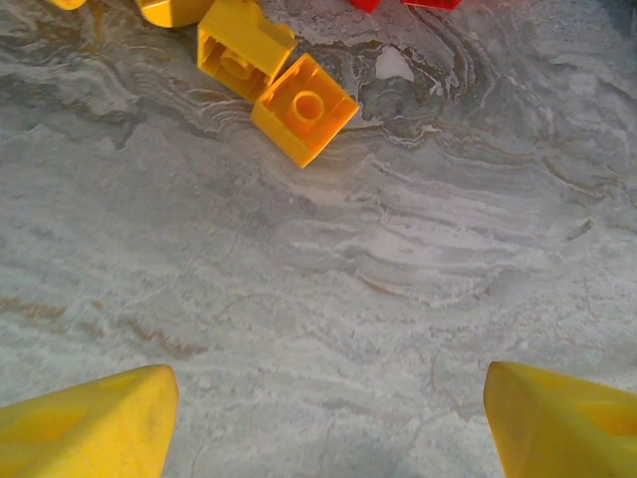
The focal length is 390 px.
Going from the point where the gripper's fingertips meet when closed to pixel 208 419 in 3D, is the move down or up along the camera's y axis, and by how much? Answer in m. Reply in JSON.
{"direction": "down", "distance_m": 0.039}

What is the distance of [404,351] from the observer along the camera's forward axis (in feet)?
0.622

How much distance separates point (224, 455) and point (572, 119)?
0.263 meters

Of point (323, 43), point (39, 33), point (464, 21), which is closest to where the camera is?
point (39, 33)

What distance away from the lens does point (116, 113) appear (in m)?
0.156

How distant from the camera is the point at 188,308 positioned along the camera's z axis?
160mm

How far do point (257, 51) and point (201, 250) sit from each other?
3.20 inches

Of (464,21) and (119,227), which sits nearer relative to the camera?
(119,227)

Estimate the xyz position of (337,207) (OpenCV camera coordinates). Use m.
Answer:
(0.007, -0.015, 0.184)

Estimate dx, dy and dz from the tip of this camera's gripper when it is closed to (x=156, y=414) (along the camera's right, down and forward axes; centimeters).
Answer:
(-3.7, 0.3, -0.9)

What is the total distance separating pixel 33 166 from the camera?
146 millimetres

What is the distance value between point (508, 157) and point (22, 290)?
0.776ft

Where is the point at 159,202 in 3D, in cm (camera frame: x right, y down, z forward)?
(-6.7, -1.5, 15.9)

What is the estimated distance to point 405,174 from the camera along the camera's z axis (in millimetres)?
196

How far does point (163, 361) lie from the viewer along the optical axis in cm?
15.6

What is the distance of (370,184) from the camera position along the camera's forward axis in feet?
0.622

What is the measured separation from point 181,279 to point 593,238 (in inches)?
9.25

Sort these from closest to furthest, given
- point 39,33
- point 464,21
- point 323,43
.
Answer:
point 39,33 < point 323,43 < point 464,21

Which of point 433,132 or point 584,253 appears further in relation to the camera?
point 584,253

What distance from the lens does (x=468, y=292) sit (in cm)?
20.3

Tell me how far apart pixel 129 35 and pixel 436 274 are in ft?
0.575

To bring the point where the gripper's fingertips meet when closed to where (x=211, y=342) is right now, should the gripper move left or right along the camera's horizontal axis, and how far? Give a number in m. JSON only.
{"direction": "left", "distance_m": 0.048}

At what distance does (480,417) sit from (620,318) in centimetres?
11.6

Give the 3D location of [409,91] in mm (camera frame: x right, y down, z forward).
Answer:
(44, -76, 200)

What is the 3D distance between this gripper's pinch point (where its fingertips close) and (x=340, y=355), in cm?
8.9

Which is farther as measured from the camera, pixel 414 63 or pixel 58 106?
pixel 414 63

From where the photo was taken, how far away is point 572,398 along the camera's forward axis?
7.0 centimetres
